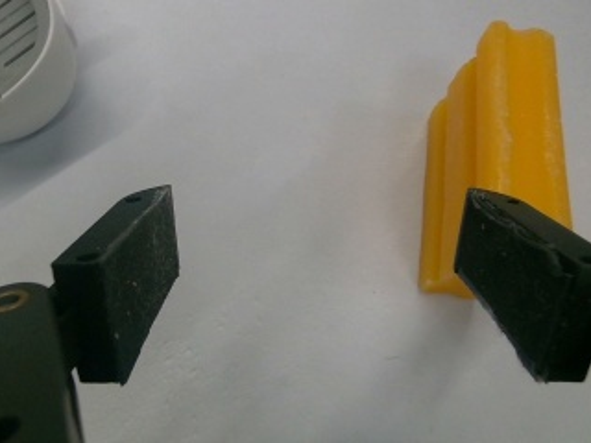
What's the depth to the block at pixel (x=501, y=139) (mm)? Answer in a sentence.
That's 149 millimetres.
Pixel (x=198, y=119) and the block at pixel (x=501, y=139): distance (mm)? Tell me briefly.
Just about 153 millimetres.
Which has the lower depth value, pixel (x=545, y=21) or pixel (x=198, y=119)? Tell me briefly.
Pixel (x=198, y=119), by the look of it.
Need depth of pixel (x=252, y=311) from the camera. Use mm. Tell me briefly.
Looks like 187 millimetres.
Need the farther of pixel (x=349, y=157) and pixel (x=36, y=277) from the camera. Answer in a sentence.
That would be pixel (x=349, y=157).
